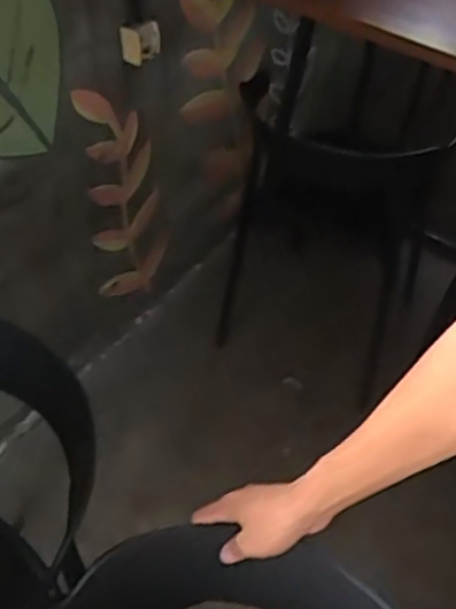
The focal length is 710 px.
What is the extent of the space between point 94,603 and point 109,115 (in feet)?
3.155

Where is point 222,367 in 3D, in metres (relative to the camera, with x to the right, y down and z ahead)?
(-0.013, 0.151, 1.764)

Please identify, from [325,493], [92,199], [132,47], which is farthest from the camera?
[92,199]

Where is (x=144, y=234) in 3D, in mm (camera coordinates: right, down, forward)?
(-201, -169, 1729)

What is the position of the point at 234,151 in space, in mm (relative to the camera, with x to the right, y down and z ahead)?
(18, -422, 1937)

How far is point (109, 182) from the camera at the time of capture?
1533 millimetres

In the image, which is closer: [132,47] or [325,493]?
[325,493]

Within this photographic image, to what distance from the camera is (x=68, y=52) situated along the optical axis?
1.224 meters

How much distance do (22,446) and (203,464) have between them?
1.347ft

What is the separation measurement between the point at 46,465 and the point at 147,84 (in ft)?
2.739

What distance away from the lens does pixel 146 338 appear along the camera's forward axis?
1834 millimetres

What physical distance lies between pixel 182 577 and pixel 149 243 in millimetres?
1107

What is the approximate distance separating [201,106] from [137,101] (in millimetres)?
284

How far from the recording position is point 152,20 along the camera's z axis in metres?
1.370

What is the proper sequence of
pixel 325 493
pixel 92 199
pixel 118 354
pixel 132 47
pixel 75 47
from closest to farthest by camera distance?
pixel 325 493
pixel 75 47
pixel 132 47
pixel 92 199
pixel 118 354

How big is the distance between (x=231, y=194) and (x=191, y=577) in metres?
1.382

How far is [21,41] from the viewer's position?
116.5 centimetres

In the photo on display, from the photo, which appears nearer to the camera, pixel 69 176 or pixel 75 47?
pixel 75 47

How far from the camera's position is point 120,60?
1.348 meters

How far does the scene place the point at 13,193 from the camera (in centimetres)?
131.1

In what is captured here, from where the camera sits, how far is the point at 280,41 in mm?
1892

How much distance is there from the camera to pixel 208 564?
0.759 metres

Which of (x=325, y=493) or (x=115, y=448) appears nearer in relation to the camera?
(x=325, y=493)
